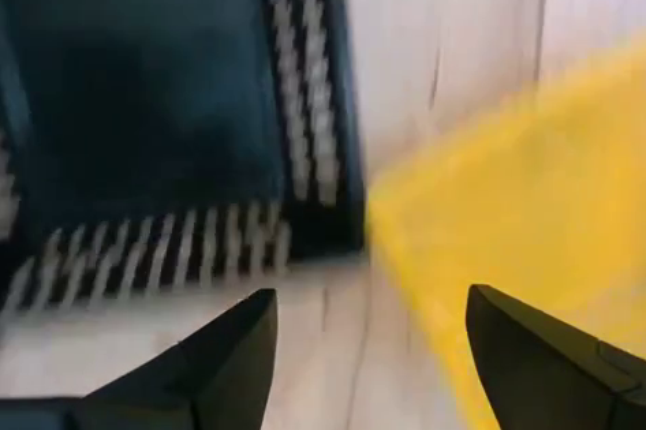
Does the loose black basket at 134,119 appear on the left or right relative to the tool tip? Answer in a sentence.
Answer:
Relative to the gripper, the loose black basket at 134,119 is on the left.
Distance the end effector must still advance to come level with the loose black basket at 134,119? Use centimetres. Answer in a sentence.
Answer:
The along-axis distance from the fingertips to the loose black basket at 134,119 works out to 5.6cm.
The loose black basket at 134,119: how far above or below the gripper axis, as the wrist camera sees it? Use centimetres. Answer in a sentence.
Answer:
In the eye-in-hand camera, the up/down gap between the gripper's aim and the loose black basket at 134,119 is 3.8cm up.
